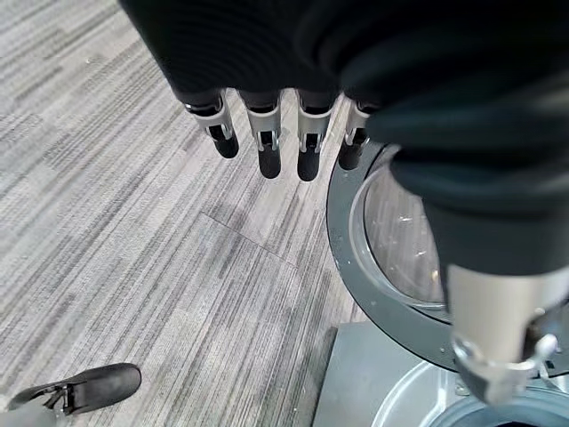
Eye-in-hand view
**Question:** Depth of pixel (79, 310) from the viewer? [cm] Tell me briefly.
**Answer:** Roughly 46.4cm from the viewpoint.

**Question:** Along the viewing direction, how far away is pixel (295, 169)? [cm] Tell me briefly.
**Answer:** Depth: 81.8cm.

**Question:** Please determine whether pixel (188, 42) is closer to the camera than pixel (368, 232).
**Answer:** Yes.

**Question:** Quick one: depth of pixel (195, 93)? [cm] Tell me briefly.
**Answer:** 8.5cm.

**Question:** Distance of pixel (319, 315) from the lens? [cm] Tell me briefly.
**Answer:** Looks like 70.4cm.

**Question:** Give an estimate of the distance between pixel (188, 42) and pixel (368, 232). [cm] Tell me briefly.
**Answer:** 40.5cm

